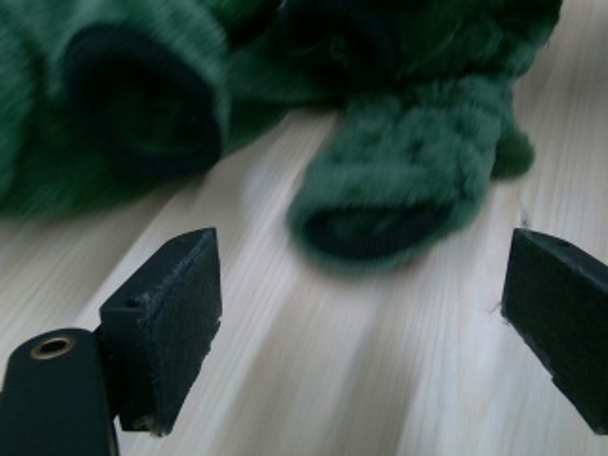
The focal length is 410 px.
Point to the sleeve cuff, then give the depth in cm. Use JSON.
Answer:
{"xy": [399, 181], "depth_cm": 13.0}

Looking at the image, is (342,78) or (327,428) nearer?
(327,428)

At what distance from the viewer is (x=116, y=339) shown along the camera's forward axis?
0.067m

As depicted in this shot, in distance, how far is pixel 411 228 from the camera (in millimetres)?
130

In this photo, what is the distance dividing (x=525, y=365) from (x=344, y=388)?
0.062 metres

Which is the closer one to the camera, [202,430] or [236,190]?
[202,430]

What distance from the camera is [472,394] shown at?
0.128 metres

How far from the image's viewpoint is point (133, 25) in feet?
0.376

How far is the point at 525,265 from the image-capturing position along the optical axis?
87 millimetres

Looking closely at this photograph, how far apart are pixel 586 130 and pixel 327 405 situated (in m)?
0.173

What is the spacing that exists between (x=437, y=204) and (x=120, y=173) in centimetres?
11.1

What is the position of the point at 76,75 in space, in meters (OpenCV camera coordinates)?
(-0.062, -0.042, 0.116)

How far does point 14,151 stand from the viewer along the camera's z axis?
136 mm

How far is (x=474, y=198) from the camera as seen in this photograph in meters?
0.128

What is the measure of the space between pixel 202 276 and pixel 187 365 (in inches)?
0.70

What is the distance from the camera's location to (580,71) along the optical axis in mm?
207

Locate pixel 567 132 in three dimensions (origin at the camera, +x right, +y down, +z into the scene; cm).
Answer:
(12.4, -4.5, 18.6)

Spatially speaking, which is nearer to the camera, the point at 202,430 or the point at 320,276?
the point at 202,430
